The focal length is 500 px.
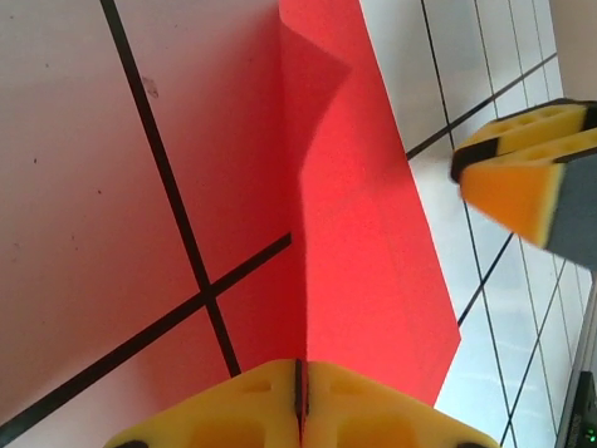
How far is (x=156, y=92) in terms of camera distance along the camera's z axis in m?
0.125

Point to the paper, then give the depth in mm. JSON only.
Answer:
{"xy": [360, 191], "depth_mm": 201}

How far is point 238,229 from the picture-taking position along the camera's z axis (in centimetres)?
14.6

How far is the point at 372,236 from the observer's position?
20.6cm

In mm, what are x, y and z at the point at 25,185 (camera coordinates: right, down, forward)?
(-55, -8, 99)

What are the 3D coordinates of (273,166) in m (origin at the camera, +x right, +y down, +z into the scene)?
(-0.008, -0.019, 0.159)

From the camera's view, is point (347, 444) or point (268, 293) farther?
point (268, 293)

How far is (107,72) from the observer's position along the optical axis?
0.375 feet

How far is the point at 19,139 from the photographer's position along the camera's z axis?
0.322ft

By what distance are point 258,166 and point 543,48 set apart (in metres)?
0.482

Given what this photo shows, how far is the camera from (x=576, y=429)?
469mm

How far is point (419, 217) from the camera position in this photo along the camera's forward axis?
242 millimetres

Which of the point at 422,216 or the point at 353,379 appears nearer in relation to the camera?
the point at 353,379

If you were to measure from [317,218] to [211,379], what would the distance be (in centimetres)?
6.8

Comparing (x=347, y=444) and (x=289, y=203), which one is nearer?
(x=347, y=444)

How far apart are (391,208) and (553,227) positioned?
0.212 ft

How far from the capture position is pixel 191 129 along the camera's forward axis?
13.4 cm

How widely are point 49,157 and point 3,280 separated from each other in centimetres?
2.6
